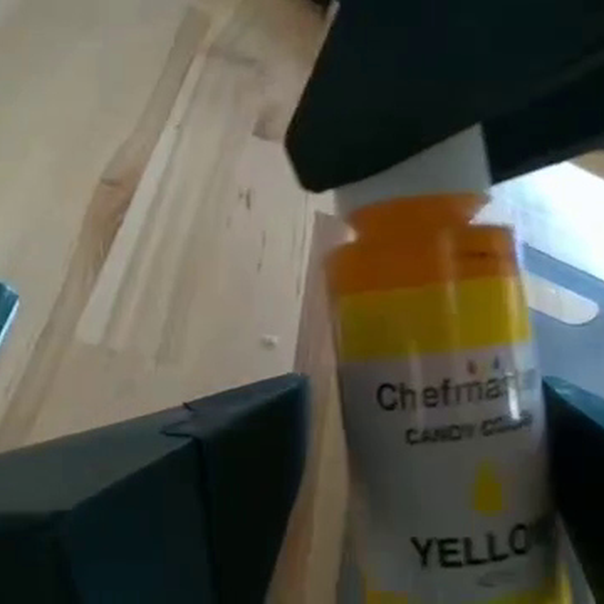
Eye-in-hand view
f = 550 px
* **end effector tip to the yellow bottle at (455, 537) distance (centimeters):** 3
